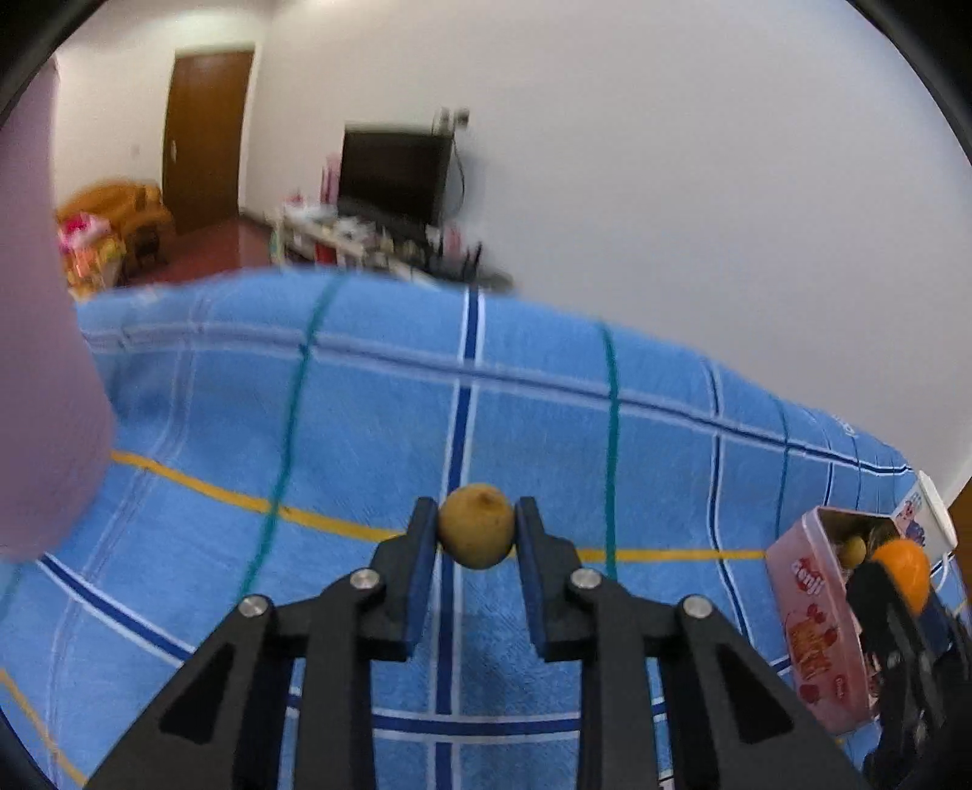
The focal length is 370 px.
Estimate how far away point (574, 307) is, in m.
1.311
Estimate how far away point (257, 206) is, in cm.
270.2
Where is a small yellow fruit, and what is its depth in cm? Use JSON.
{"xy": [478, 526], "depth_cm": 10.5}
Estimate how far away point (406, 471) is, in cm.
16.5
